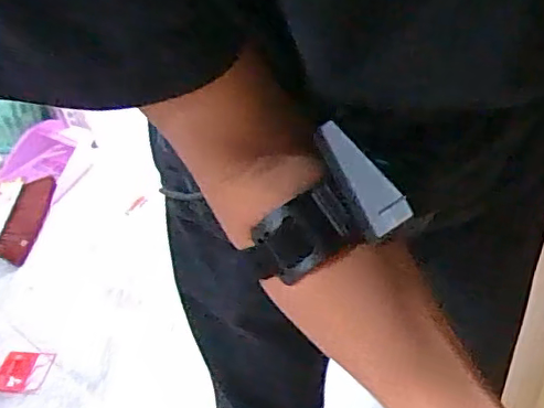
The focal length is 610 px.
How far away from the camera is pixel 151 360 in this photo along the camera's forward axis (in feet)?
4.632

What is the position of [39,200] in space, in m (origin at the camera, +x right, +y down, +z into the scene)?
(-0.627, -0.007, 1.706)

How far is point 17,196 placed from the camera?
5.636 ft

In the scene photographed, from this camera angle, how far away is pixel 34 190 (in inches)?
68.14

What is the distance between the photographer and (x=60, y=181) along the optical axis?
175.4 centimetres

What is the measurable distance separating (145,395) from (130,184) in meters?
0.649

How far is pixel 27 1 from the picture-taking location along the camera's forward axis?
0.262 meters

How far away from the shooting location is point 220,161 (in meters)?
0.316

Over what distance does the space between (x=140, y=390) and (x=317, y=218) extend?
1151mm

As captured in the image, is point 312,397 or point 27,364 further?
point 27,364

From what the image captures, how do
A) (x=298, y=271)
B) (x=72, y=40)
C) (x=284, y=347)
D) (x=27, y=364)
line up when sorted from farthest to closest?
(x=27, y=364) > (x=284, y=347) > (x=298, y=271) > (x=72, y=40)

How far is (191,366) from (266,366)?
76.6cm

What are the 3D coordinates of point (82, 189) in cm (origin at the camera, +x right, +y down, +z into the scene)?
(-52.6, -3.8, 175.2)

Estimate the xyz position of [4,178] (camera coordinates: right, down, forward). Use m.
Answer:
(-0.735, -0.068, 1.752)

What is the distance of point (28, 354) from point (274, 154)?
1.245m

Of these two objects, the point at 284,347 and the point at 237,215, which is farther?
the point at 284,347

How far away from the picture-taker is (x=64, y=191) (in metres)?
1.742

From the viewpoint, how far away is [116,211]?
169.5 cm

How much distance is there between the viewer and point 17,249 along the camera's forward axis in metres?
1.601

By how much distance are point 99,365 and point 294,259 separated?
117.1cm

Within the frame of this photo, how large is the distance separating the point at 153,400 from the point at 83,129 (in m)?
0.893

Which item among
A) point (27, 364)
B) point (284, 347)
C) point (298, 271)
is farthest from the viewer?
point (27, 364)

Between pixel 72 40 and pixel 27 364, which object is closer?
pixel 72 40
